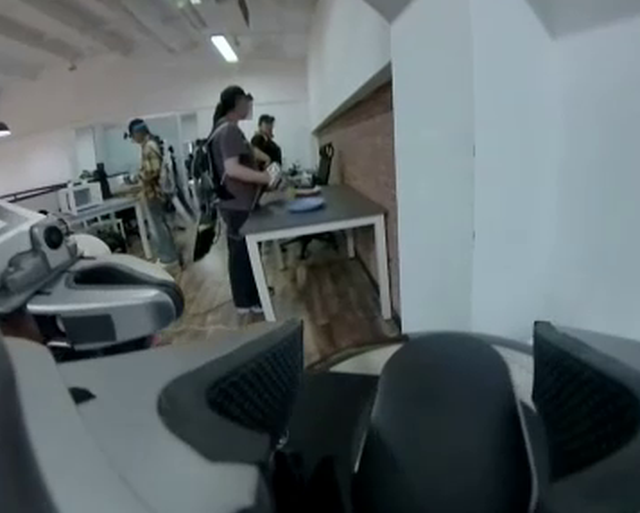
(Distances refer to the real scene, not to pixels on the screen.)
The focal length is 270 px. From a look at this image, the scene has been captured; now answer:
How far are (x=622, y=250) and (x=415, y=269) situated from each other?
0.500 meters

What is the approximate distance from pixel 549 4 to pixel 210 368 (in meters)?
0.629

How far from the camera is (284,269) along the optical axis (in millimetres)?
2833

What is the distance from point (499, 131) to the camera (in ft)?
1.052

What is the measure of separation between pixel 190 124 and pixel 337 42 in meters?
3.864

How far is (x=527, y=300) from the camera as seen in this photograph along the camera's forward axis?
45.2 cm

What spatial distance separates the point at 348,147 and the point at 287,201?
72.2 cm

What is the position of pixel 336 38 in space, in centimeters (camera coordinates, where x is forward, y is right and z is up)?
(153.3, 0.7, 148.7)

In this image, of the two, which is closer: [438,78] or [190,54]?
[438,78]

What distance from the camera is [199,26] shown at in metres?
2.915

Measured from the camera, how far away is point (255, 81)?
4.217 metres

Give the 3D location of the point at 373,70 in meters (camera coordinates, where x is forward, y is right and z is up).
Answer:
(0.908, 0.172, 0.735)

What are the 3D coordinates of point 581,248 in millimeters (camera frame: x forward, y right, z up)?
(334, 450, -12)

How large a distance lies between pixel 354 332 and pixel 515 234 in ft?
4.932

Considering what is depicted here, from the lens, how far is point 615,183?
0.774ft

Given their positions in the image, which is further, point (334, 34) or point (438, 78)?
point (334, 34)

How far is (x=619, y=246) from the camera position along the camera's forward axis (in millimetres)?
257

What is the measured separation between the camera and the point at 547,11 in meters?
0.229

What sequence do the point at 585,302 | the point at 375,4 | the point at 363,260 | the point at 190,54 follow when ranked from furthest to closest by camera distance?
1. the point at 190,54
2. the point at 363,260
3. the point at 375,4
4. the point at 585,302

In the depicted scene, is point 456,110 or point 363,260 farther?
point 363,260

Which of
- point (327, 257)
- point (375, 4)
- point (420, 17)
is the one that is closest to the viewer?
point (420, 17)

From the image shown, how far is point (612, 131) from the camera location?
0.702 ft

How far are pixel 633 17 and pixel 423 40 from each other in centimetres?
39.0
